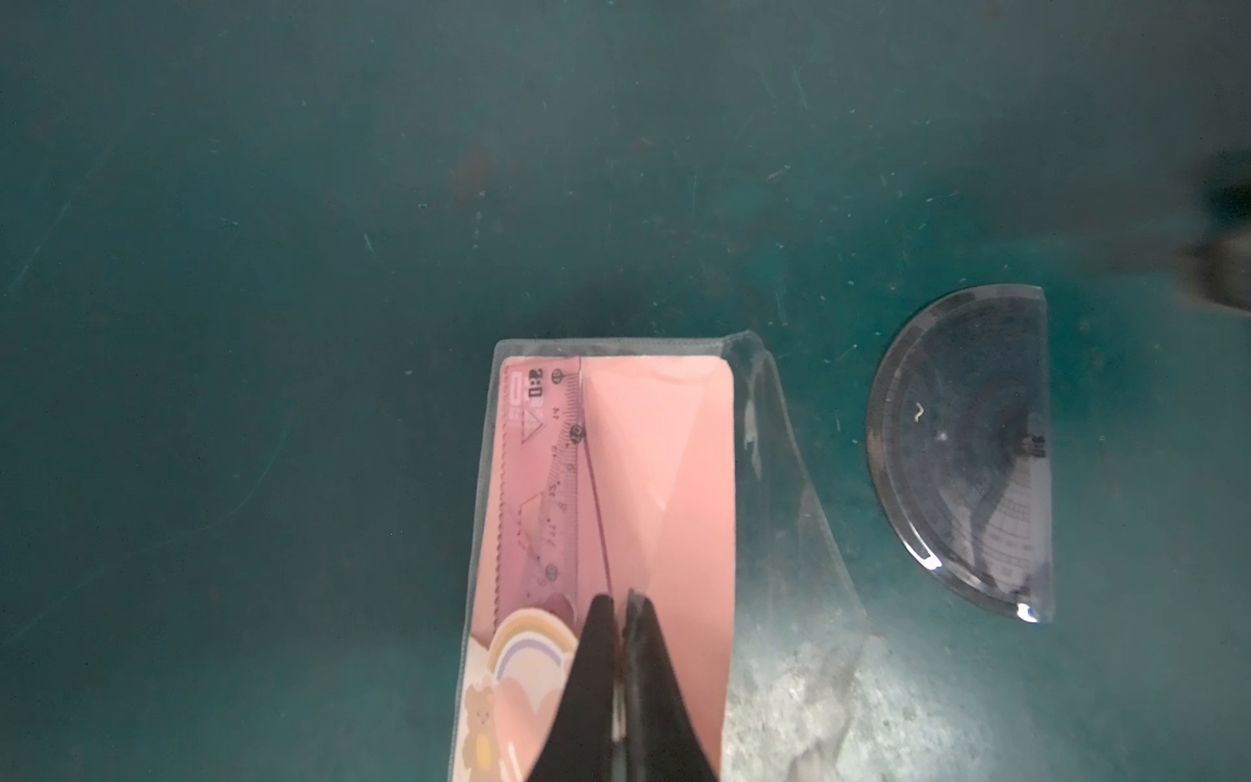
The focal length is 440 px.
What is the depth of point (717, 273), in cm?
14.6
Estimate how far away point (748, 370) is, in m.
0.141
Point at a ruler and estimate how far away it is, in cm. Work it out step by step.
Pixel: (541, 384)
Edges: (500, 492), (577, 494)
Size in the image = √((577 − 500)² + (494 − 492)²) = 77 px
Real size ≈ 1.9 cm
Depth = focal length × real size / size in the image = 440 × 1.9 / 77 = 10.9 cm
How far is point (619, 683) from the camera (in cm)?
7.9
